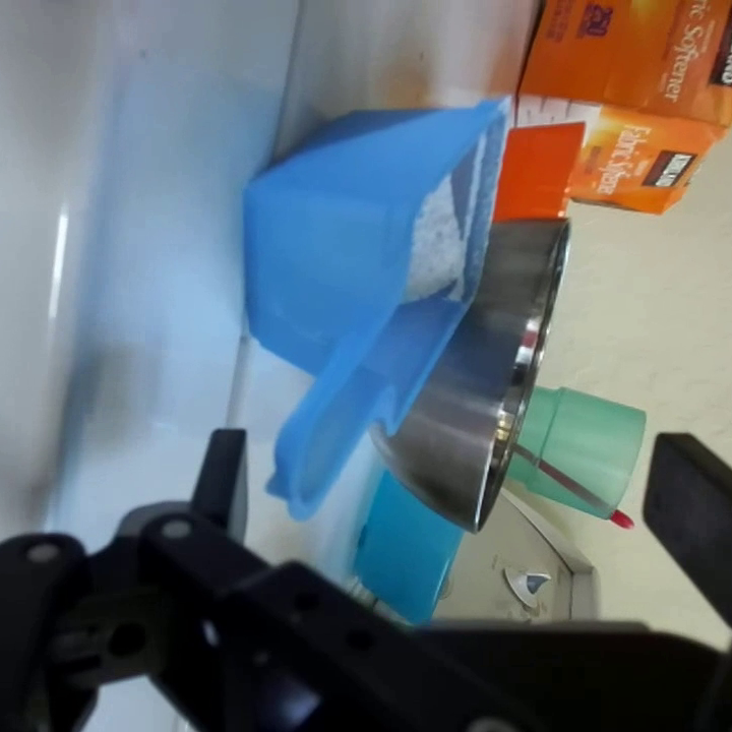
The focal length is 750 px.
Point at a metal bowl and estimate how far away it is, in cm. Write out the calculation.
Pixel: (447, 448)
Endpoints: (420, 499), (527, 221)
Span in pixels = sqrt((527 - 420)^2 + (499 - 221)^2) = 298 px
Physical span ≈ 10.3 cm
Depth = focal length * physical span / span in pixels = 750 * 10.3 / 298 = 25.9 cm
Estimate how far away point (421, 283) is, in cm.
20.4
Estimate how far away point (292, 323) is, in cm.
17.6
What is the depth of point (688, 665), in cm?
8.8
